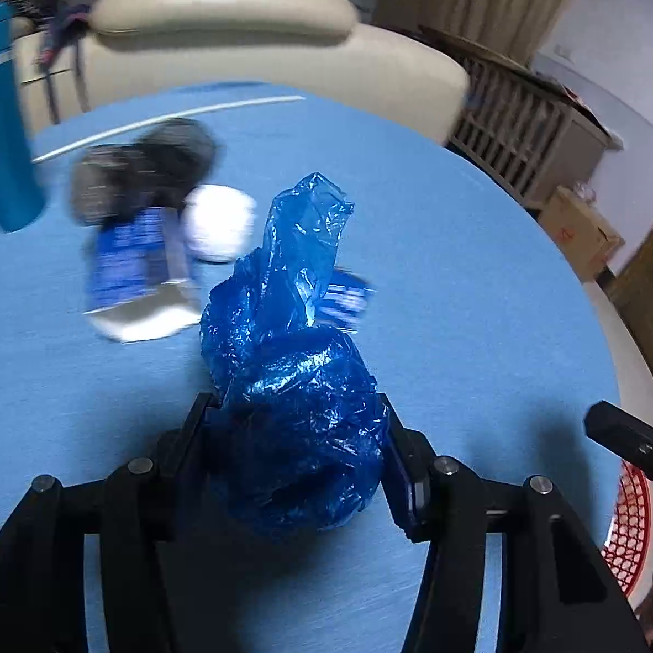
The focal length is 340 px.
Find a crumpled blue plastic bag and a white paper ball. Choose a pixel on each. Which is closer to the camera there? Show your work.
Crumpled blue plastic bag: pixel (296, 377), depth ~ 9.9 cm
White paper ball: pixel (221, 225), depth ~ 23.6 cm
Compare the depths: 9.9 < 23.6
Closer to the camera: crumpled blue plastic bag
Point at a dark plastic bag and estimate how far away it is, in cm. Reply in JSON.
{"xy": [146, 173], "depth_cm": 20.2}
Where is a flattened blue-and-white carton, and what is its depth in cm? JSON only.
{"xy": [138, 271], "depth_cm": 18.9}
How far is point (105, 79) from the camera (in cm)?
47.7
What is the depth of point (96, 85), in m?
0.479
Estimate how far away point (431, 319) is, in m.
0.250
